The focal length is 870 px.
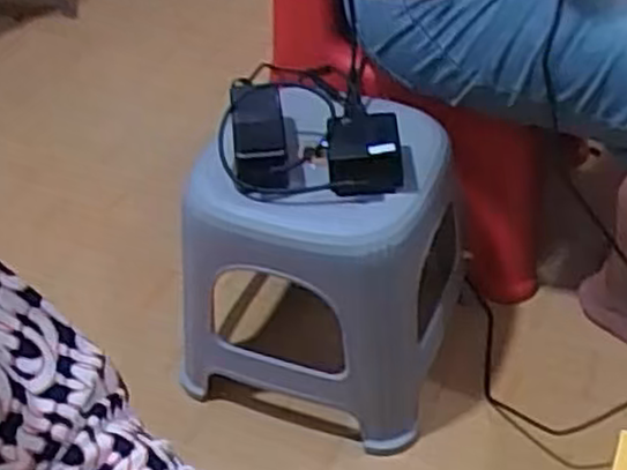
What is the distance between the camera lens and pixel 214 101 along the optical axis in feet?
4.922

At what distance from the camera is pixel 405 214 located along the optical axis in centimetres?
88.2

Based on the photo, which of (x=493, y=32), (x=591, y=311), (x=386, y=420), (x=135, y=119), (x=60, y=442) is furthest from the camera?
(x=135, y=119)

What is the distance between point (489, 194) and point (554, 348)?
0.719 feet

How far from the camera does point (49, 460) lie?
0.356 m

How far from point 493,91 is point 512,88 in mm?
21

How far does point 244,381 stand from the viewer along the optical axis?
102.5cm

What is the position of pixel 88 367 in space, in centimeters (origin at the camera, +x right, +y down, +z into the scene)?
(-10.2, 6.0, 39.8)

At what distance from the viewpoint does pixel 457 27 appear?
3.014ft

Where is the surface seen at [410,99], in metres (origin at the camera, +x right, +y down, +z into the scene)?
(0.114, -0.158, 1.021)

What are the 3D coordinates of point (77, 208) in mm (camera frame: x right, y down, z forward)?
(-364, -41, 1356)

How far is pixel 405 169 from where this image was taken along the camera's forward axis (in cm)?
92.6

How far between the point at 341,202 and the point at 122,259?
0.513 meters

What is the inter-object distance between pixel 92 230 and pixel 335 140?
1.907 feet

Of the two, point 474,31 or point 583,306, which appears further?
point 583,306

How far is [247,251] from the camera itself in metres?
0.895

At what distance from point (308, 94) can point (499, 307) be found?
1.369 feet

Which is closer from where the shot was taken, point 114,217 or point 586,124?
point 586,124

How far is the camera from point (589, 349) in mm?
1106

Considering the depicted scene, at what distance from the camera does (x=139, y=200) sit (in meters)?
1.327

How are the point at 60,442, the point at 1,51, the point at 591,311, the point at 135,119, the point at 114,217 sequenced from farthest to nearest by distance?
the point at 1,51
the point at 135,119
the point at 114,217
the point at 591,311
the point at 60,442

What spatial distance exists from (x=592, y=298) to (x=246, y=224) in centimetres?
51.0

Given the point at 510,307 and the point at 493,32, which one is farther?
the point at 510,307
